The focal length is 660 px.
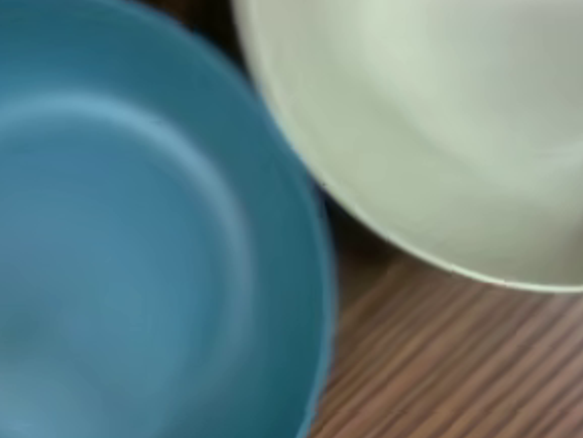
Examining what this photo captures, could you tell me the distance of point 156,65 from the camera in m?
0.222

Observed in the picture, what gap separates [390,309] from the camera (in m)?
0.249

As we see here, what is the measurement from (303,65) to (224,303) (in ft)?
0.299

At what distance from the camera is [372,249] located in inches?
9.81

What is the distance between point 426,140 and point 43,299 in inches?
6.20

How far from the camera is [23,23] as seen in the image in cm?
21.5

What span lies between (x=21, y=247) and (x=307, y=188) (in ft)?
0.384

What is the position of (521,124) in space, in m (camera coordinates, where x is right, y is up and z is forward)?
(0.085, 0.035, 0.251)

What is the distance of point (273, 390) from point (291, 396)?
1.2 cm

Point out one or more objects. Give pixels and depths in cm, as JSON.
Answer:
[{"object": "blue bowl", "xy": [19, 279], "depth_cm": 24.5}, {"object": "cream bowl", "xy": [521, 79], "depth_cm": 25.2}]

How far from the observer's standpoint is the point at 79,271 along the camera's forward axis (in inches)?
9.67

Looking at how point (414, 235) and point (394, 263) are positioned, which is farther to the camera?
point (394, 263)

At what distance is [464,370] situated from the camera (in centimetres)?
24.9

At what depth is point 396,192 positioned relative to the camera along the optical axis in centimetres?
22.7

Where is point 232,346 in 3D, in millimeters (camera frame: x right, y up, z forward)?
(-22, -48, 244)

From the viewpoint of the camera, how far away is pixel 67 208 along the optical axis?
9.68 inches
